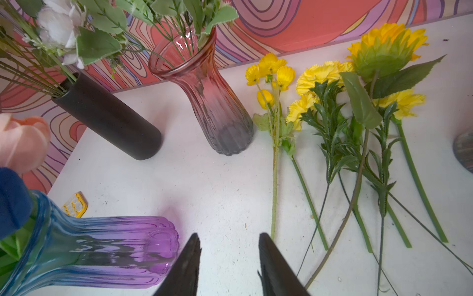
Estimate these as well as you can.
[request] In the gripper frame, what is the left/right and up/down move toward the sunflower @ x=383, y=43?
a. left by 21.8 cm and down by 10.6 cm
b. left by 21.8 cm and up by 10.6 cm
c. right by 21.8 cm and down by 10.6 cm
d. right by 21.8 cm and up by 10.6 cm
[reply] d. right by 21.8 cm and up by 10.6 cm
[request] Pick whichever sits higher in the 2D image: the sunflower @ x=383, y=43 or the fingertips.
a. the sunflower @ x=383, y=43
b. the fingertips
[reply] a. the sunflower @ x=383, y=43
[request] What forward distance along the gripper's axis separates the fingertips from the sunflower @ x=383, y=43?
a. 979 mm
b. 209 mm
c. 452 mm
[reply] b. 209 mm
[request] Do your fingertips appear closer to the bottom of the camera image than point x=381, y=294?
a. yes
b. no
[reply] b. no
